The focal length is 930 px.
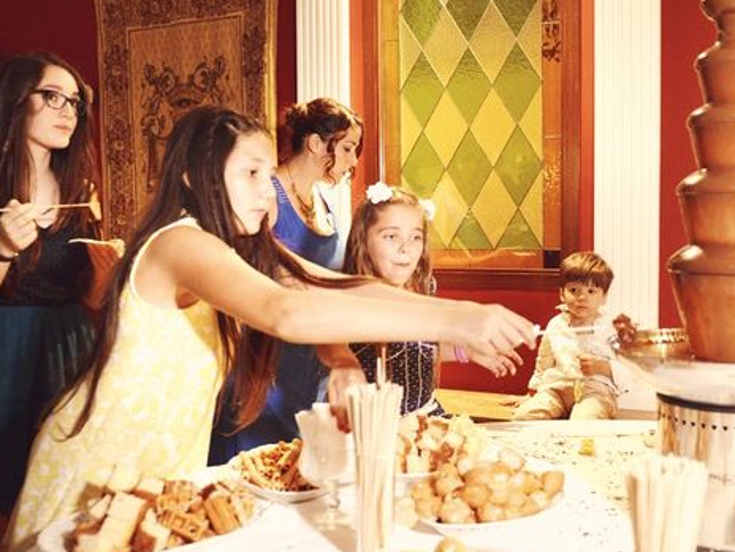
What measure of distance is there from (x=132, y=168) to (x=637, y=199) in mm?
3464

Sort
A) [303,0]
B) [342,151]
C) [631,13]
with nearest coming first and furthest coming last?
1. [342,151]
2. [631,13]
3. [303,0]

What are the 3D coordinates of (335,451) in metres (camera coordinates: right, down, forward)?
(-0.05, 0.29, 1.55)

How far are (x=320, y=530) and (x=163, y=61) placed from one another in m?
5.17

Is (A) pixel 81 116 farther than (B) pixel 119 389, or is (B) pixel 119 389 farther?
(A) pixel 81 116

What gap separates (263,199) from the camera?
6.69 feet

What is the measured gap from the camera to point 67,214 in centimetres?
272

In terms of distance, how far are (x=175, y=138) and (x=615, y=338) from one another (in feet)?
3.39

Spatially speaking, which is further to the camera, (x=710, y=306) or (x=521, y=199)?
(x=521, y=199)

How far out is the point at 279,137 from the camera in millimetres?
3791

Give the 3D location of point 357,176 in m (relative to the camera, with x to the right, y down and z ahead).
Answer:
(-0.06, -0.56, 5.36)

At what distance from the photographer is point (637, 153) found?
453cm

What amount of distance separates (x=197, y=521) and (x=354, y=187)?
4019 millimetres

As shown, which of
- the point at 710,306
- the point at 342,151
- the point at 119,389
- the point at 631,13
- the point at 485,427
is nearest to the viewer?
the point at 710,306

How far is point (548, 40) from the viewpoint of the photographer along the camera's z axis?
15.7 feet

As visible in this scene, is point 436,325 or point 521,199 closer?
point 436,325

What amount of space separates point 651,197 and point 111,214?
3.71m

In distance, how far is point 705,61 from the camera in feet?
4.68

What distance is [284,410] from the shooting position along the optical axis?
311 cm

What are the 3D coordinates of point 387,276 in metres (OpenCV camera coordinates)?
(0.07, 0.00, 3.10)

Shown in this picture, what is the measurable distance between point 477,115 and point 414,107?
0.39m

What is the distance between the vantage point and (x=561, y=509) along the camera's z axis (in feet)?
5.39

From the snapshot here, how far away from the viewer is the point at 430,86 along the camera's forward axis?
5.16 m
